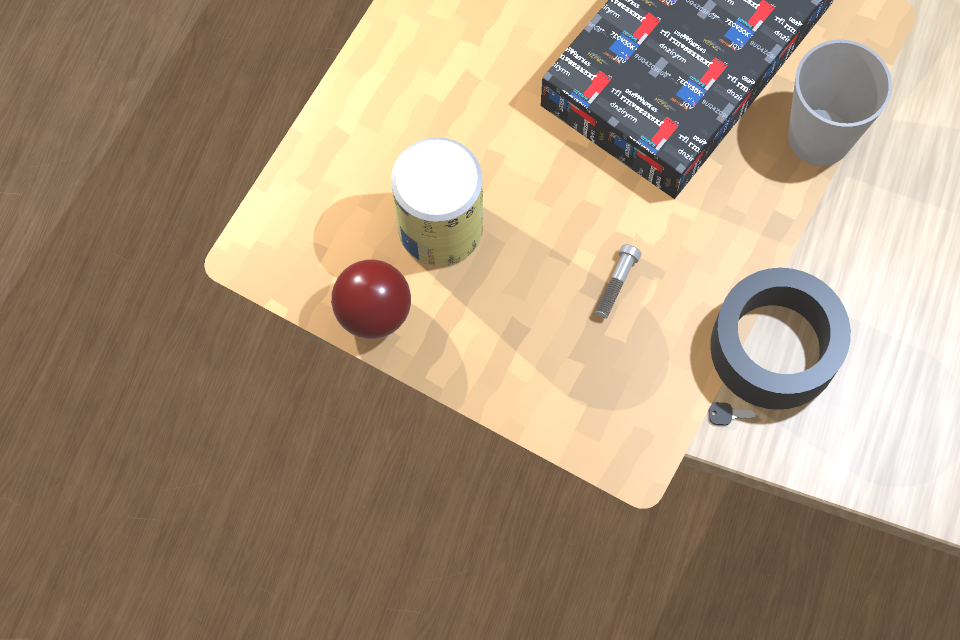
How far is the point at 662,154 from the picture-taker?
4.567 feet

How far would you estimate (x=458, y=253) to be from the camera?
4.590ft

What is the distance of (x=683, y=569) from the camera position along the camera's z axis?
6.661ft

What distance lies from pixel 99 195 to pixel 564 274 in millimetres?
979

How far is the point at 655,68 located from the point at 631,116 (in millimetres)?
50

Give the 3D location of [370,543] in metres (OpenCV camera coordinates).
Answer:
(-0.136, 0.277, 2.043)

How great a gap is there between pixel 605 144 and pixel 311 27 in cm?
93.4

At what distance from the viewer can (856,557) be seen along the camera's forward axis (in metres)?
2.03

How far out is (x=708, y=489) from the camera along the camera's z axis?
206.2 centimetres

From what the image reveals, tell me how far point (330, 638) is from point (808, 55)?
0.99m

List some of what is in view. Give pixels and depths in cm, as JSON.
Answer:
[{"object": "bolt", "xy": [618, 279], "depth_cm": 140.1}]

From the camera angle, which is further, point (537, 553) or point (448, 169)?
point (537, 553)

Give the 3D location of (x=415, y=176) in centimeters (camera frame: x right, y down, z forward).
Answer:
(-5.2, -11.6, 132.9)

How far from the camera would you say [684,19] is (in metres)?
1.43

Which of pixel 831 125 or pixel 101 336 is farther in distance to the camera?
pixel 101 336

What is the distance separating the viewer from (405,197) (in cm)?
132.3

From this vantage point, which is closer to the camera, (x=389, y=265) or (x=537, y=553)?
(x=389, y=265)

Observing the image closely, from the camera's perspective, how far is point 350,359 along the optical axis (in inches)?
83.47
